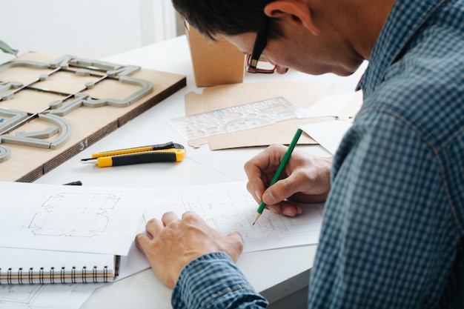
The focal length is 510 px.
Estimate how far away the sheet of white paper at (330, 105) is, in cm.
137.7
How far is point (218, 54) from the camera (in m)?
1.497
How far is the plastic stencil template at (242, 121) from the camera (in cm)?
130.5
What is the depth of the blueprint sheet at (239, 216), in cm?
93.5
